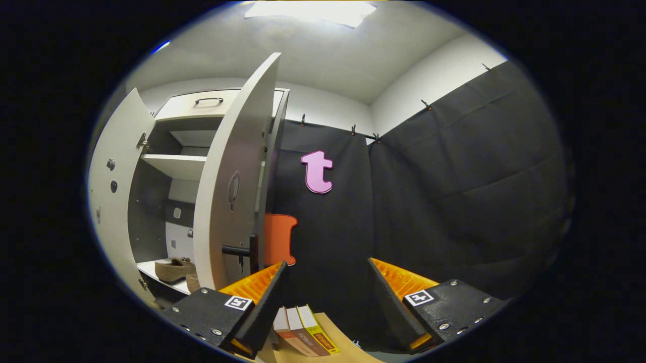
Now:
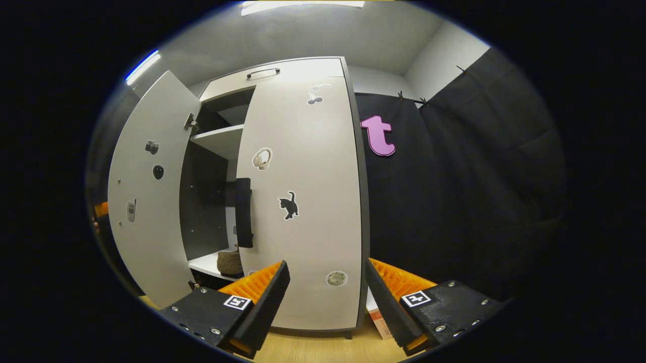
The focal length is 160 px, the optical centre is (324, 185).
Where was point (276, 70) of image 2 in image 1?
[220, 101]
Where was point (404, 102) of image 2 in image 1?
[354, 137]
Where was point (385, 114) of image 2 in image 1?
[330, 150]
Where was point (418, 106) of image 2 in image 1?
[368, 142]
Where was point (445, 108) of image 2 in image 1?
[395, 146]
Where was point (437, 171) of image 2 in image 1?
[373, 212]
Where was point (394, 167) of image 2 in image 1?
[327, 206]
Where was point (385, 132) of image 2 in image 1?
[325, 169]
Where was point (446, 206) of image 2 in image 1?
[378, 247]
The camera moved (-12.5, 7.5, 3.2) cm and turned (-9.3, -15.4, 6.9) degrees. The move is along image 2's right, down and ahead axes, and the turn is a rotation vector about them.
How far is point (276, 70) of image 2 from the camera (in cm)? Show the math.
In image 1: (220, 101)
Lens distortion: too large to triangulate
Depth by eye ≈ 35.9 cm
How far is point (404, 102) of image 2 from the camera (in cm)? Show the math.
In image 1: (354, 137)
Lens distortion: too large to triangulate
Depth by eye ≈ 83.7 cm
